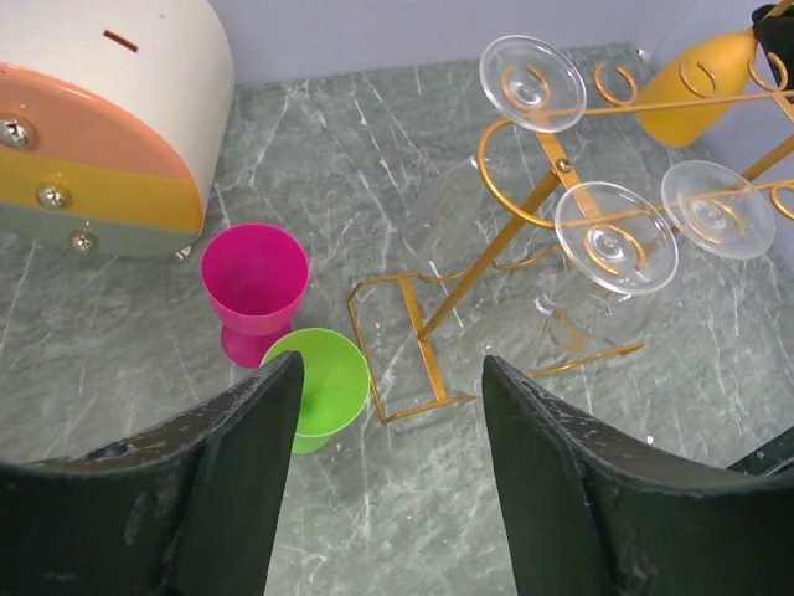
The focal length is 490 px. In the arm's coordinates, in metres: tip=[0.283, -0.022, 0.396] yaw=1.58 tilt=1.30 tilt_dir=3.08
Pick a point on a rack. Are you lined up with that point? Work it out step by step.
Rack: at (496, 248)
Going straight down, the gripper lands at: (308, 469)
Offset right in the image ≈ 0.109 m
Offset up in the image ≈ 0.137 m
Image right, in the arm's axes = (cos(yaw), sin(yaw)) = (cos(1.58), sin(1.58)) = (-0.009, 1.000)
Image up, in the arm's axes = (-sin(yaw), cos(yaw)) = (-1.000, -0.009)
Move = offset right × image right + offset up × image up = 0.109 × (-0.009, 1.000) + 0.137 × (-1.000, -0.009) = (-0.138, 0.108) m
New position = tip + move = (0.283, -0.022) + (-0.138, 0.108) = (0.145, 0.086) m
Length of the move = √((-0.138)² + 0.108²) = 0.175 m
Lined up (within 0.02 m)? 0.175 ≥ 0.02, so no
